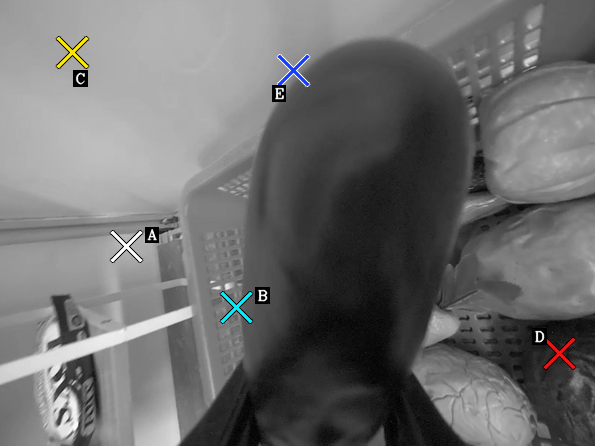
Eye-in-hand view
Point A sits 53.1 centimeters from the camera.
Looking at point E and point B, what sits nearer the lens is point E.
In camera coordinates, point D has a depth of 13.1 centimeters.
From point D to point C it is 31.5 centimeters.
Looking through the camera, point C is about 14.8 centimeters away.
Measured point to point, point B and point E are 22.3 centimeters apart.
